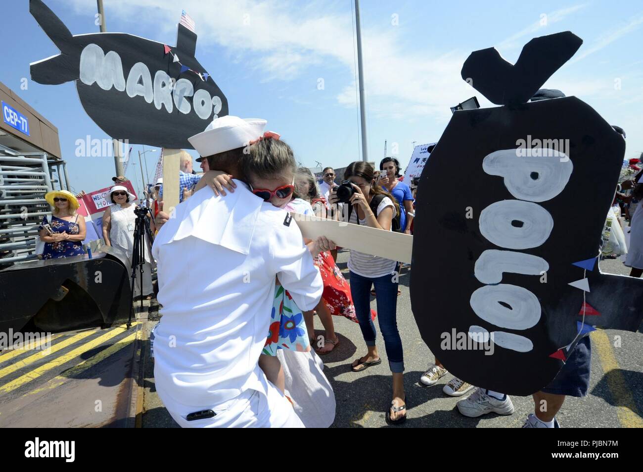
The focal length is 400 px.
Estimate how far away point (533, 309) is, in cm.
121.7
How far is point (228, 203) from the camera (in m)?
1.191
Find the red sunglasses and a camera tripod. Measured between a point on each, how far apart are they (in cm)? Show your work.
Red sunglasses: at (275, 192), depth: about 130.2 cm
Camera tripod: at (140, 252), depth: about 381.3 cm
Gap in the image plane: about 162.3 cm
Depth gap = 381.3 - 130.2 = 251.1 cm
Total distance = sqrt(gap in the image plane^2 + depth gap^2) = sqrt(162.3^2 + 251.1^2) = 299.0 cm
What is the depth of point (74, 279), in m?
3.561
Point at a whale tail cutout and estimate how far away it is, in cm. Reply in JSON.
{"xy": [520, 72], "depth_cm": 113.4}
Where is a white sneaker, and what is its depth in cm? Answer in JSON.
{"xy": [484, 404], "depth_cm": 212.2}
